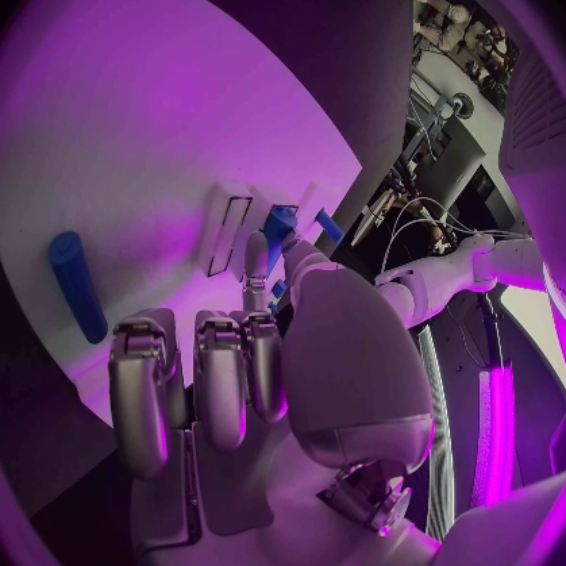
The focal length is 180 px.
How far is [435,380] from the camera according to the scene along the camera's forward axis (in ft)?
6.177

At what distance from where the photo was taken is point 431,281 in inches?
12.50

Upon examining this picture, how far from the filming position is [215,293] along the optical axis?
0.586ft

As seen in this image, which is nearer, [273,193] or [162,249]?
[162,249]

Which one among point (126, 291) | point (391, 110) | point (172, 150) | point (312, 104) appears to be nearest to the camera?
point (172, 150)

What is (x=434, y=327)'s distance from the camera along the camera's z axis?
2.482 m

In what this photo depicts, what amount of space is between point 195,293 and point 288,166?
118mm

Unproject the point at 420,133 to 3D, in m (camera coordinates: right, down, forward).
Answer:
(0.957, -0.854, 0.897)

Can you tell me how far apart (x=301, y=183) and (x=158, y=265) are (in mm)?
139

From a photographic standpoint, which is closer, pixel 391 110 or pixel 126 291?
pixel 126 291

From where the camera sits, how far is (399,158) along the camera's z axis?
0.584 meters

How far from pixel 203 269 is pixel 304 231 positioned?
155 millimetres

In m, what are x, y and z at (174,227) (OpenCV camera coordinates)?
(-0.062, -0.026, 0.092)

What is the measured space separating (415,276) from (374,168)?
0.732ft

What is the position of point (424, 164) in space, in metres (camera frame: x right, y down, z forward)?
(1.048, -0.721, 1.005)

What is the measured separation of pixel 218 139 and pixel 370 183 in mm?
486

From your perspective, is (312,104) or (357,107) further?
(357,107)

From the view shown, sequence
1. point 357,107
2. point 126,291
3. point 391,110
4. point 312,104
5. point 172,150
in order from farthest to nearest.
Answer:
point 391,110 → point 357,107 → point 312,104 → point 126,291 → point 172,150

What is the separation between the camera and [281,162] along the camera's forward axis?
0.423 ft

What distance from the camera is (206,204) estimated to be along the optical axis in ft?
0.331

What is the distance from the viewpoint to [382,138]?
0.926 feet

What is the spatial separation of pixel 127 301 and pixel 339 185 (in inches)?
11.06

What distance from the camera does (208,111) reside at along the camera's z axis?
0.066 m
